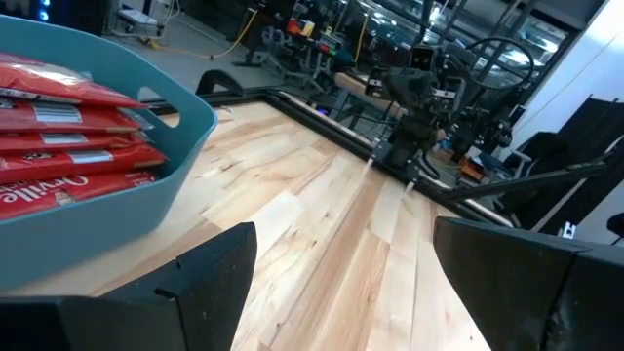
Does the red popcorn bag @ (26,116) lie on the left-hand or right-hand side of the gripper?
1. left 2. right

1

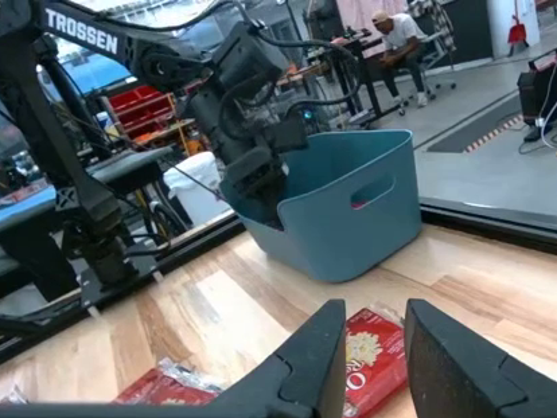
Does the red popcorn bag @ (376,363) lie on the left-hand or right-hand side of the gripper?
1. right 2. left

1

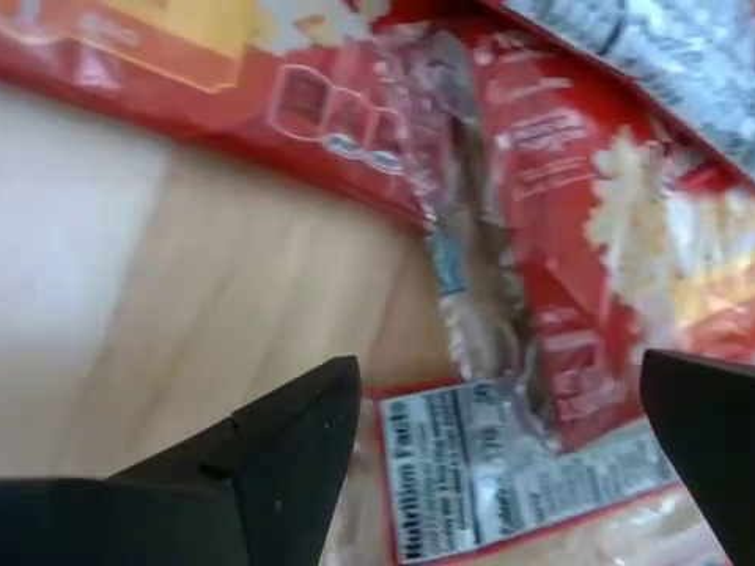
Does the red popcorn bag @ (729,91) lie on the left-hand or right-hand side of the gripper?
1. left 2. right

2

